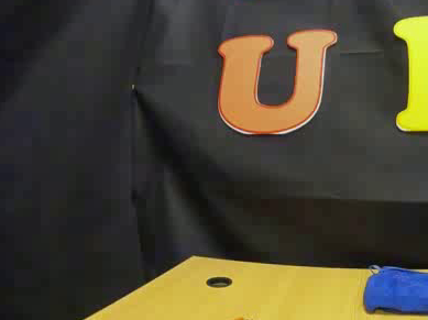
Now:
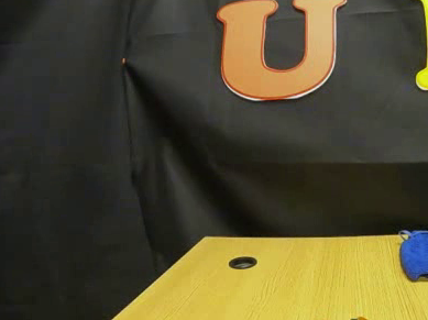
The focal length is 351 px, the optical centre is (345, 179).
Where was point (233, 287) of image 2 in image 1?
[203, 302]
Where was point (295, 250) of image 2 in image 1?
[269, 275]
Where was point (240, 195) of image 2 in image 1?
[230, 221]
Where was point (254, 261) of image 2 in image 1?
[230, 281]
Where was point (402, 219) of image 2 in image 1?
[379, 255]
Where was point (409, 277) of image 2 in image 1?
[366, 309]
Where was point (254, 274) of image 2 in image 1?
[226, 293]
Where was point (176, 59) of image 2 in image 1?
[179, 89]
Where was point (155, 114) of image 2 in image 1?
[158, 140]
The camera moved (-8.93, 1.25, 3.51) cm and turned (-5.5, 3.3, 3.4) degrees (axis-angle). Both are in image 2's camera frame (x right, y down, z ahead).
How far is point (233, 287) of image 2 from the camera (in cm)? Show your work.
Same point in image 1: (203, 302)
Lens distortion: too large to triangulate
Depth by eye ≈ 51.8 cm
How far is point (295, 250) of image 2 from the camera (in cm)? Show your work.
Same point in image 1: (269, 275)
Lens distortion: too large to triangulate
Depth by eye ≈ 67.4 cm
